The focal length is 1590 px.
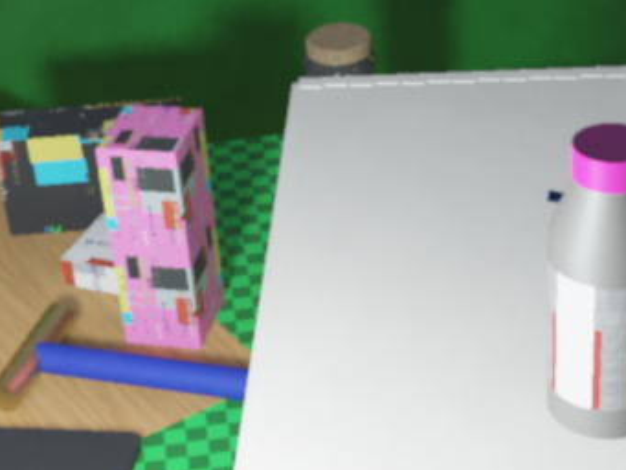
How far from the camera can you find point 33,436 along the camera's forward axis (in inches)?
47.17

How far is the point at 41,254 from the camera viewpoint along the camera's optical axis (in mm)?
1423

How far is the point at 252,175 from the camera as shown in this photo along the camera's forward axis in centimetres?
151.4

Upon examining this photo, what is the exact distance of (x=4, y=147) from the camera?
1.400 m

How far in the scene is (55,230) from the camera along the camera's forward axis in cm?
144.9

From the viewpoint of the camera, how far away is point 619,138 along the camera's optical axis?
59.4 cm

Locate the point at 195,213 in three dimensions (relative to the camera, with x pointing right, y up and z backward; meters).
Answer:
(-0.092, 0.017, -1.247)

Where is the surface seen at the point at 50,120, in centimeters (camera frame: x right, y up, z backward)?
(-23.6, 10.3, -142.4)

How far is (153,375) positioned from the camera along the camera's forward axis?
4.043ft

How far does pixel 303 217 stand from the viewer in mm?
793

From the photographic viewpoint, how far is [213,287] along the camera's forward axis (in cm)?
131.0

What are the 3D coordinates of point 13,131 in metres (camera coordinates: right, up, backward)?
(-0.267, 0.093, -1.411)
